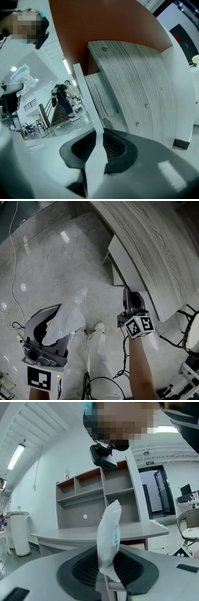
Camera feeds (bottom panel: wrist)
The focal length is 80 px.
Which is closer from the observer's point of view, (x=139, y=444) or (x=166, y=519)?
(x=139, y=444)

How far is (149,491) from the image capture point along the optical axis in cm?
352.6

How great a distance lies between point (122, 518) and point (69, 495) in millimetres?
728

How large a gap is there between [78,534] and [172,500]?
12.914ft

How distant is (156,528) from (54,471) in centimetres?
160.4

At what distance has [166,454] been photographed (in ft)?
7.78

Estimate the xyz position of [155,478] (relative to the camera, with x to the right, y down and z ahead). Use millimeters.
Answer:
(2923, -1316, 3376)

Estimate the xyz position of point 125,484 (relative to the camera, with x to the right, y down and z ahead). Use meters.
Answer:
(0.261, -0.176, 0.742)

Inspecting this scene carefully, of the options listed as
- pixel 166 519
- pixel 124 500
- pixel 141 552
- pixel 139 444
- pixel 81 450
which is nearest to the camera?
pixel 141 552

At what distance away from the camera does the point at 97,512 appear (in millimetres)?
814

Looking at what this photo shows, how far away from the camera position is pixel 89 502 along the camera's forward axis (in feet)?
2.84

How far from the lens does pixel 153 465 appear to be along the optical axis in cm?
293.0

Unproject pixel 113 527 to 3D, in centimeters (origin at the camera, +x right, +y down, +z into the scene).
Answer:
(1.6, 3.0, 8.3)

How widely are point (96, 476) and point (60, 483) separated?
0.48 m

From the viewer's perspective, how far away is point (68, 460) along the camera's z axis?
1142mm

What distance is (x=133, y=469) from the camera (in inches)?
29.11

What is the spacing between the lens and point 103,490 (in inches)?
26.68

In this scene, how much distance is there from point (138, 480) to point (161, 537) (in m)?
0.82

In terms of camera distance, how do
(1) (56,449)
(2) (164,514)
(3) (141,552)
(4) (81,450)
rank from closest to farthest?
(3) (141,552)
(4) (81,450)
(1) (56,449)
(2) (164,514)

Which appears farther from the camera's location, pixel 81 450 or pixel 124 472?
pixel 81 450

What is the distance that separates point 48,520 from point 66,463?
96.7 cm

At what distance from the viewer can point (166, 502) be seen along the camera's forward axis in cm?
278.0

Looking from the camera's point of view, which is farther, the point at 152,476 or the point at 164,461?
the point at 152,476
